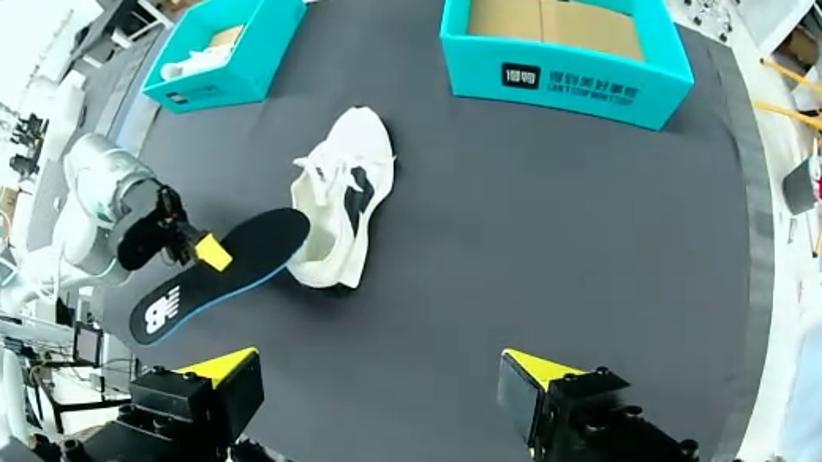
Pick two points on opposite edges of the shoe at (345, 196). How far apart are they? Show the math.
Actual size: about 13.8 cm
Edge pixels: (291, 195), (384, 198)
Size in the image = sqrt((384 - 291)^2 + (198 - 195)^2) = 93 px
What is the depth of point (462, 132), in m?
0.493
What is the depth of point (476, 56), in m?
0.400
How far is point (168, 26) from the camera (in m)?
2.574
